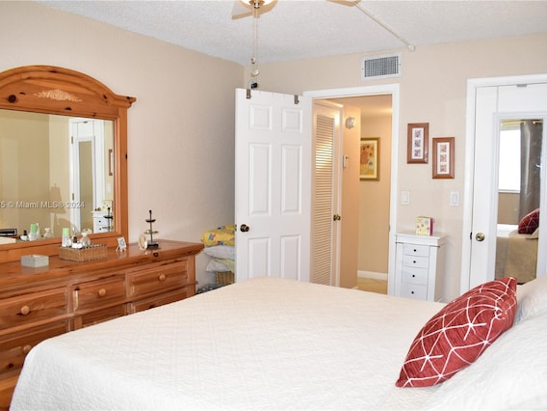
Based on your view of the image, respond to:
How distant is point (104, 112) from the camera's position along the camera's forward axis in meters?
3.36

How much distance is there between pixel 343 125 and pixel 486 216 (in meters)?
1.87

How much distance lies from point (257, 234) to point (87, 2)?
7.13 feet

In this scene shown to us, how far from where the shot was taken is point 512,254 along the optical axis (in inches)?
148

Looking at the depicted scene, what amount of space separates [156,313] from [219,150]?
8.35ft

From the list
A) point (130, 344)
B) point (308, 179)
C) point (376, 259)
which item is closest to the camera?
point (130, 344)

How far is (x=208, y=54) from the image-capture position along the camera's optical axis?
14.1 feet

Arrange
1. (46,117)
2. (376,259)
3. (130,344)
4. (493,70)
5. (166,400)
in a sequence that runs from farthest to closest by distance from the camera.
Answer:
(376,259)
(493,70)
(46,117)
(130,344)
(166,400)

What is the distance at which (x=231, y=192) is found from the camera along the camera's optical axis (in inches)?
187

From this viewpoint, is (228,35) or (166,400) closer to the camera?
(166,400)

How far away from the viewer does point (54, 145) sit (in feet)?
10.0

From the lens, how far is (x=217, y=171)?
178 inches

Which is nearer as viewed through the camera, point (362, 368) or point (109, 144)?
point (362, 368)

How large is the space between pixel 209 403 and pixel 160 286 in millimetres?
2030

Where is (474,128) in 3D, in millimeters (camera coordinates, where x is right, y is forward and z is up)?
(1594, 3794, 608)

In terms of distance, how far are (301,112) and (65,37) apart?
6.72 feet

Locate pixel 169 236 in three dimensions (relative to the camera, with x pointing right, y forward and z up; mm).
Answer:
(-872, 4005, -263)

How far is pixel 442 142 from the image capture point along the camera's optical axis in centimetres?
390

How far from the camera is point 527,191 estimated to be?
3670mm

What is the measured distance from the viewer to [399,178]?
4.09 metres

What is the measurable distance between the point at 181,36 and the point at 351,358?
294 centimetres

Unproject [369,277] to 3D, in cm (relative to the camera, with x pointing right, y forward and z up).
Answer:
(132, 659, -99)

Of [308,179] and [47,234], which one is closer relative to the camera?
[47,234]
